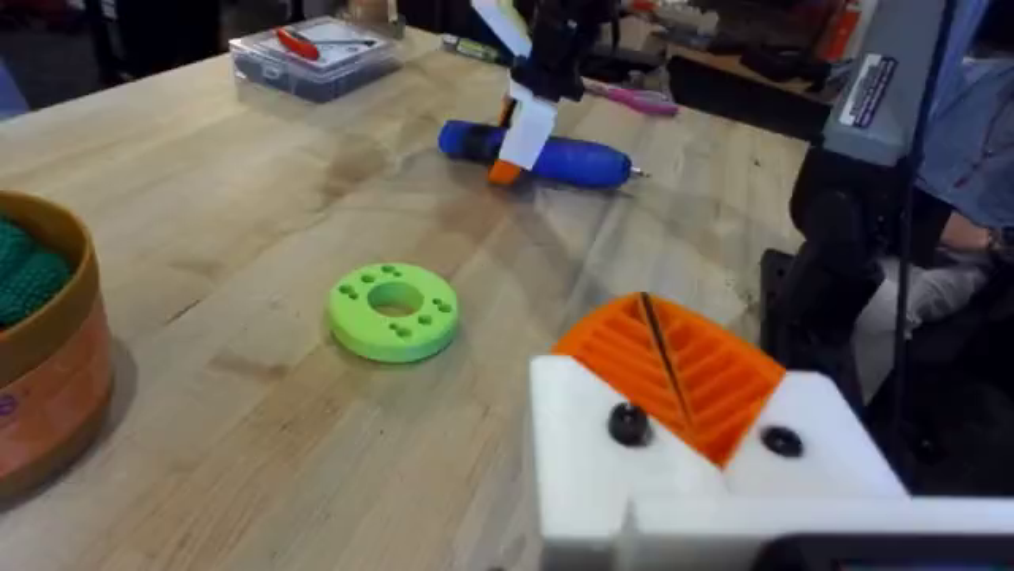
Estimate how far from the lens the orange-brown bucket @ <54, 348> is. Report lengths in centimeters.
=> 24.6 centimeters
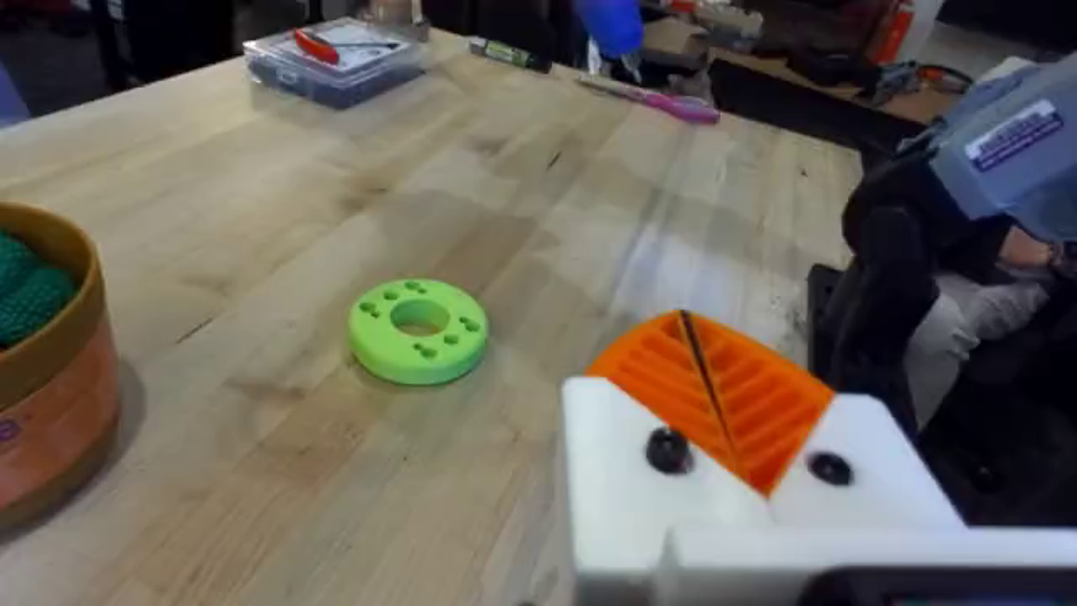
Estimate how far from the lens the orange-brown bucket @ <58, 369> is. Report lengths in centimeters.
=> 24.6 centimeters
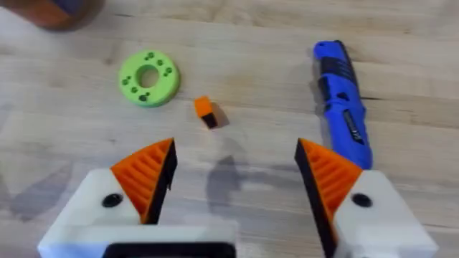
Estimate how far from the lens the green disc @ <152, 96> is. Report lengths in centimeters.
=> 39.4 centimeters
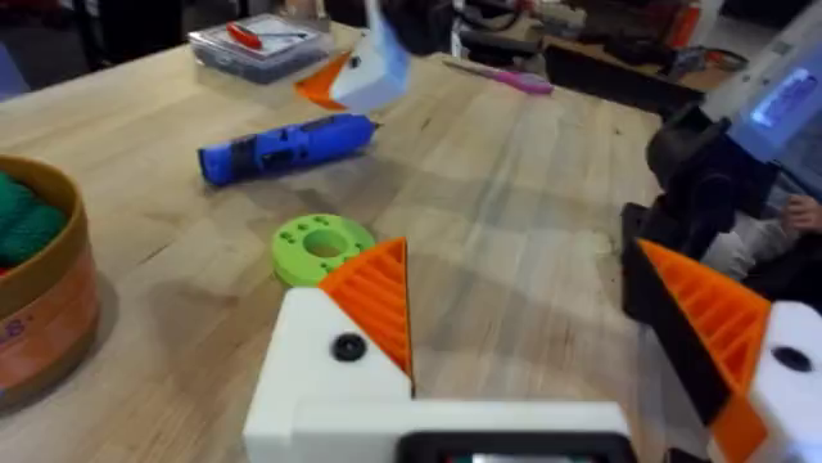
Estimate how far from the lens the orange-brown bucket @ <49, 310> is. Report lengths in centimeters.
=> 25.2 centimeters
